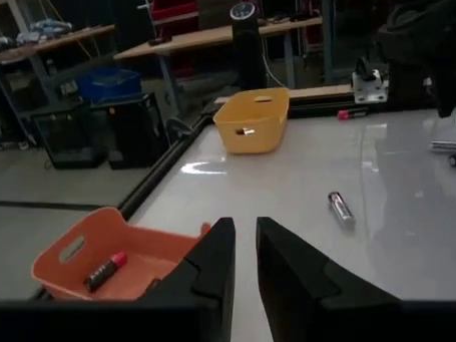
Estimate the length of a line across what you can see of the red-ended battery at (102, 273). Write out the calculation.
True size ≈ 4.6 cm
Endpoints: (88, 287), (124, 254)
Apparent size = √((124 - 88)² + (287 - 254)²) = 49 px
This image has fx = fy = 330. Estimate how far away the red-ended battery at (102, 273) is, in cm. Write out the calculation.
Distance = focal length · true size / apparent size = 330 · 4.6 / 49 = 31.0 cm
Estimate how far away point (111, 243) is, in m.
0.345
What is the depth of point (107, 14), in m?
3.878
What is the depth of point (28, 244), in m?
1.955
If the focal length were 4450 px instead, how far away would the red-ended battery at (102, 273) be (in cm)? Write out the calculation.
Distance = focal length · true size / apparent size = 4450 · 4.6 / 49 = 417.8 cm
